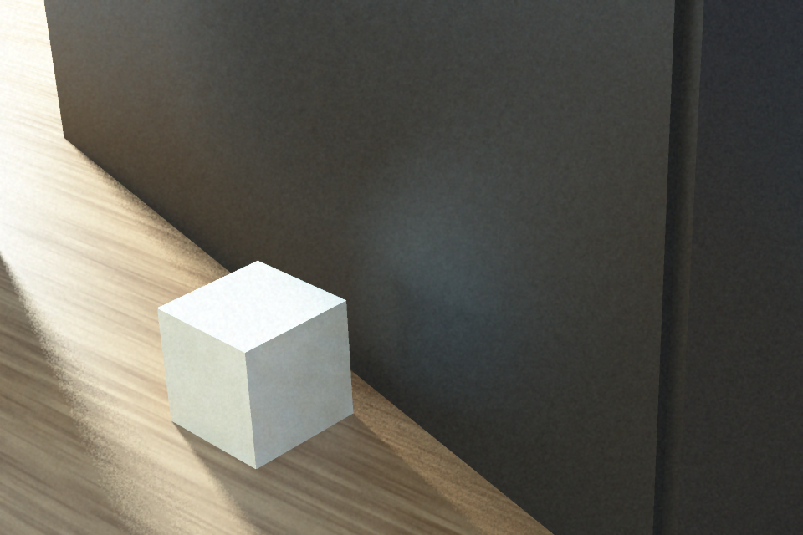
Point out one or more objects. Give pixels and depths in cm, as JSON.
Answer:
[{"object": "block", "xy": [257, 362], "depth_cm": 57.0}]

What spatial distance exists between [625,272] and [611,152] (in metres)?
0.036

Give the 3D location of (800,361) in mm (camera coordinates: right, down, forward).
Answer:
(121, 29, 492)

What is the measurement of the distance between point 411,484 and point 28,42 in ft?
1.777

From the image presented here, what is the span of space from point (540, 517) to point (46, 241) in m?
0.315

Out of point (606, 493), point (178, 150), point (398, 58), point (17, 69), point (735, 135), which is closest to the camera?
point (735, 135)

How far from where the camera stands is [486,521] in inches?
21.82

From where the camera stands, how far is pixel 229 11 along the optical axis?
2.124 ft

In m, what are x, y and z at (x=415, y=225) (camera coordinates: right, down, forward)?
(0.005, -0.015, 0.567)

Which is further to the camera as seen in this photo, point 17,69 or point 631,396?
point 17,69

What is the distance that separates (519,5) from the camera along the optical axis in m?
0.476

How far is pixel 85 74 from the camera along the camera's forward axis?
81.3 cm

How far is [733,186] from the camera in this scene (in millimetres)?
445

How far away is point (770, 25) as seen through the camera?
0.429m

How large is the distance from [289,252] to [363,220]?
0.237 ft

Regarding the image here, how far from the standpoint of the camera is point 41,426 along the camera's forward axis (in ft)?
2.027

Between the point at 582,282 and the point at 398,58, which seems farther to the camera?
the point at 398,58

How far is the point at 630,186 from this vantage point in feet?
1.492
